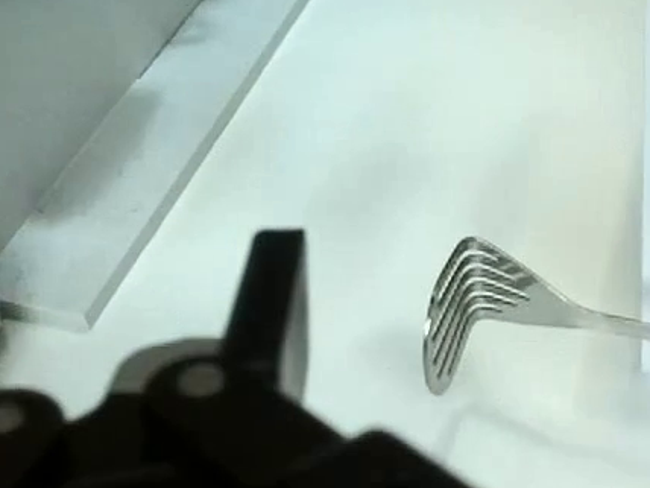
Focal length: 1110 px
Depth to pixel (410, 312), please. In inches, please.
32
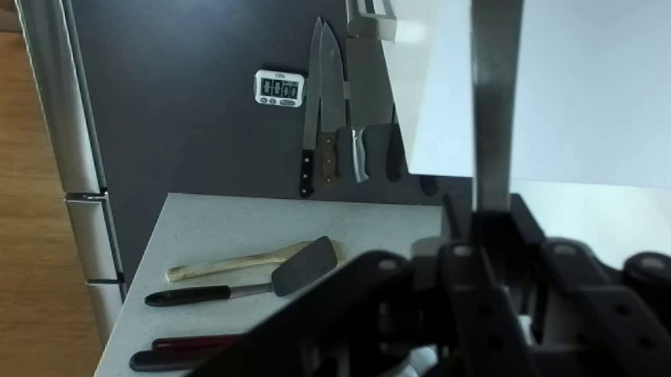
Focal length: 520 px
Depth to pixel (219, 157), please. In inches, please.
42
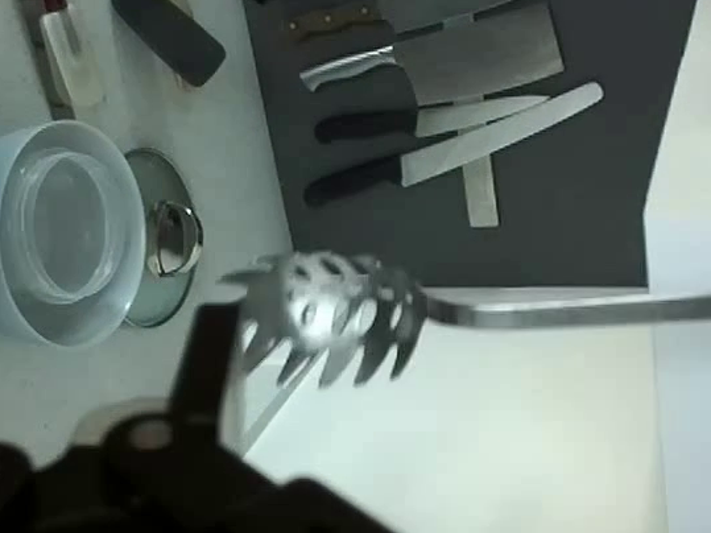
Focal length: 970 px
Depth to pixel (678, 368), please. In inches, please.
18
